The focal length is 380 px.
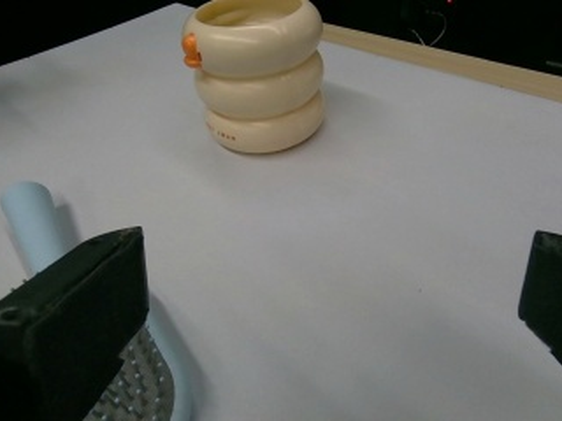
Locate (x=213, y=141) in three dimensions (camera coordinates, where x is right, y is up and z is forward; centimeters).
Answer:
(-5.8, 6.0, 33.4)

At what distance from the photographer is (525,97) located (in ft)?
1.086

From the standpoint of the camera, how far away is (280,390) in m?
0.177

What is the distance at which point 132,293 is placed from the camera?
3.05 inches

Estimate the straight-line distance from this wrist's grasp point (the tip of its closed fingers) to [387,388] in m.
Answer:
0.100

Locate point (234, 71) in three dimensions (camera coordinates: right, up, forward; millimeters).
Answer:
(-31, 94, 257)

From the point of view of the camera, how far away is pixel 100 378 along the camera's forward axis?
0.068 m

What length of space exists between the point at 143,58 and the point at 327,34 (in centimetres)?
25.1

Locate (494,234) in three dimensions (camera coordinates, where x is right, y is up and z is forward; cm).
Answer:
(13.0, -1.4, 22.6)

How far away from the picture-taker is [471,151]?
11.24 inches

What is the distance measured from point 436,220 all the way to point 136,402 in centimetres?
19.4

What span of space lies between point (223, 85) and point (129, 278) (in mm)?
218

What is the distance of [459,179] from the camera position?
0.870 feet

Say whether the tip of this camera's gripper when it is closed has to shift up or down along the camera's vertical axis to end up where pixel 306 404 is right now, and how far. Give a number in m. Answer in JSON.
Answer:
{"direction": "down", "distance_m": 0.079}

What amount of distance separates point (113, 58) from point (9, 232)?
0.996ft

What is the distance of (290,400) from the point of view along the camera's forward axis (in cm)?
17.3

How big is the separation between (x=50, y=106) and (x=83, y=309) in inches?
17.18

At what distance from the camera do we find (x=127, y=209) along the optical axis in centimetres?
28.3

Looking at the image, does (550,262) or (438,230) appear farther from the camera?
(438,230)

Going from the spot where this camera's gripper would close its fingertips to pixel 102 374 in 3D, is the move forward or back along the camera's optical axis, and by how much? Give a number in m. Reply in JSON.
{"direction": "back", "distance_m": 0.044}

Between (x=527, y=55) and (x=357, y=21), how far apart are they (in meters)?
0.591

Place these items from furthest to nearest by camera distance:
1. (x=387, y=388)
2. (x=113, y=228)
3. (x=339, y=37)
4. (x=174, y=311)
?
1. (x=339, y=37)
2. (x=113, y=228)
3. (x=174, y=311)
4. (x=387, y=388)

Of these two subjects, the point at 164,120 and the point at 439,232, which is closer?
the point at 439,232

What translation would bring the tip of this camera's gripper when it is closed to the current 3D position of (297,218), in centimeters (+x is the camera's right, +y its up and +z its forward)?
(-0.1, 0.3, 14.4)

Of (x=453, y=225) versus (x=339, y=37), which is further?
(x=339, y=37)

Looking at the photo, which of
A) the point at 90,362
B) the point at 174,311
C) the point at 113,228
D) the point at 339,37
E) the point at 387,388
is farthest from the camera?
the point at 339,37

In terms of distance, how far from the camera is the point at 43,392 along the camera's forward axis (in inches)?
2.20
